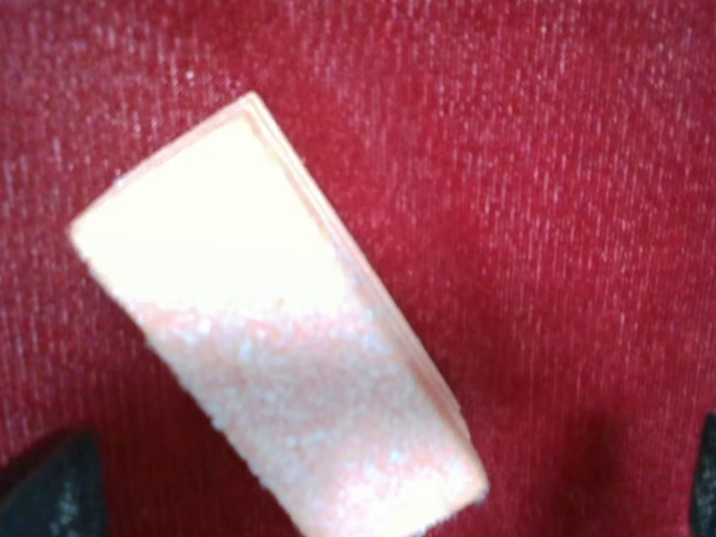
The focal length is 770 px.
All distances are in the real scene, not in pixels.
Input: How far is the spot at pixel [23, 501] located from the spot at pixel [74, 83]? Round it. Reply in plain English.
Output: Roughly 0.07 metres in a straight line.
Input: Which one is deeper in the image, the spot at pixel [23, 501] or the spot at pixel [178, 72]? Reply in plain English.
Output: The spot at pixel [178, 72] is further.
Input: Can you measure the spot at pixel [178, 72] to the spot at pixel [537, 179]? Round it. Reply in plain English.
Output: Roughly 0.06 metres.
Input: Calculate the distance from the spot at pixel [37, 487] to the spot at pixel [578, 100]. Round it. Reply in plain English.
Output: About 0.10 metres.
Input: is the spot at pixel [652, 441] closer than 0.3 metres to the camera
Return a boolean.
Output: true
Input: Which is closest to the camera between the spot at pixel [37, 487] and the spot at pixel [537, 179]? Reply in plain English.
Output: The spot at pixel [37, 487] is closest.
